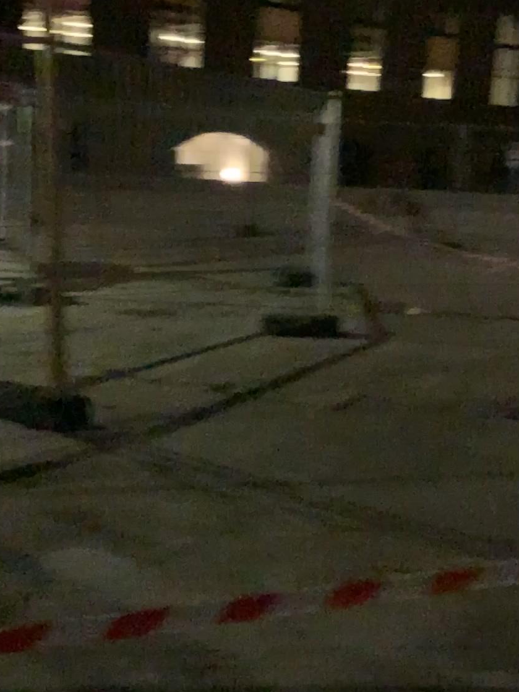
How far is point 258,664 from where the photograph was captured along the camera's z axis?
9.14 feet

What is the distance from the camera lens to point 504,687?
2687mm

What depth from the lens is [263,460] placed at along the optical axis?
459 centimetres

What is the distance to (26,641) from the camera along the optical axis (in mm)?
2894

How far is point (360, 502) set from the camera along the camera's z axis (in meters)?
4.10

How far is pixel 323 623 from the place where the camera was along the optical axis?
10.1 feet

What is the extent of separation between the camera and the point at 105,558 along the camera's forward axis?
348 centimetres

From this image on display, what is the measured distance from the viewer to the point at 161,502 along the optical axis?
159 inches

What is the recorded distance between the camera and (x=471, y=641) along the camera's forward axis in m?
2.97
